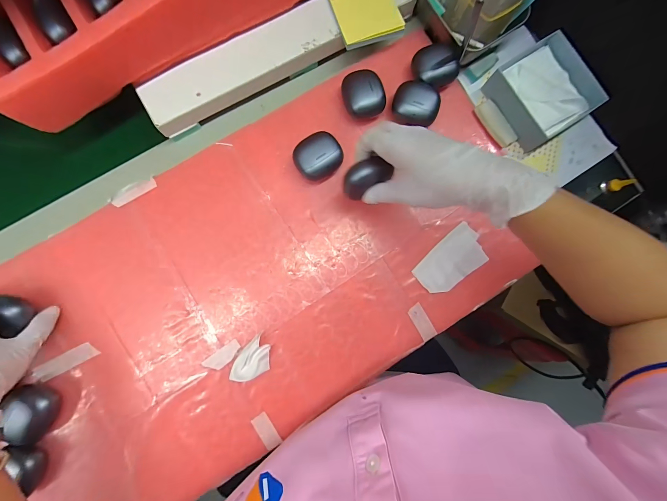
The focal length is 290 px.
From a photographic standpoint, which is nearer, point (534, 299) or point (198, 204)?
point (198, 204)

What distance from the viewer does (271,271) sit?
36.0 cm

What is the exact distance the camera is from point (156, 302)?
35.1 centimetres

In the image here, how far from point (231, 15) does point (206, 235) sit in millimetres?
245

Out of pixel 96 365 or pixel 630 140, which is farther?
pixel 630 140

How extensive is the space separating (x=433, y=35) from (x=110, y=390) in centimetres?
59.9

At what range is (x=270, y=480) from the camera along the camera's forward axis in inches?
8.71

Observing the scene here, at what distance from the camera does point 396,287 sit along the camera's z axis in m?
0.37

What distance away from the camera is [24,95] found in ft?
0.89

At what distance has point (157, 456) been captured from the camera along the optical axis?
0.34 metres

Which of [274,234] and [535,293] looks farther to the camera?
[535,293]

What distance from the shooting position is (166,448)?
33.6cm

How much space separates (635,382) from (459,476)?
14.0cm

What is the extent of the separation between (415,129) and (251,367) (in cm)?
30.8

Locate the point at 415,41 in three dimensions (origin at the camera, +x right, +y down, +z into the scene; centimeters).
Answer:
(11.0, -28.1, 39.6)

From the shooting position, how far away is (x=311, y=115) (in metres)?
0.38

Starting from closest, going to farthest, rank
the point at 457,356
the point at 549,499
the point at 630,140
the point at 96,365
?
the point at 549,499
the point at 96,365
the point at 630,140
the point at 457,356

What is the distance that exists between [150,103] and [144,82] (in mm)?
24

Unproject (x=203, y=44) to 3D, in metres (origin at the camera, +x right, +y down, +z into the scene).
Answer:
(-0.147, -0.231, 0.330)

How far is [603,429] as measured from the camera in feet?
0.61

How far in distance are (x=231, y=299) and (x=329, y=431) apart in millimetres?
187

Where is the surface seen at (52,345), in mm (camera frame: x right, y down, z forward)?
(-324, 109, 337)

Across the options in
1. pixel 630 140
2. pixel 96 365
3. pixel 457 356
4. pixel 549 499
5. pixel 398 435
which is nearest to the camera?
pixel 549 499
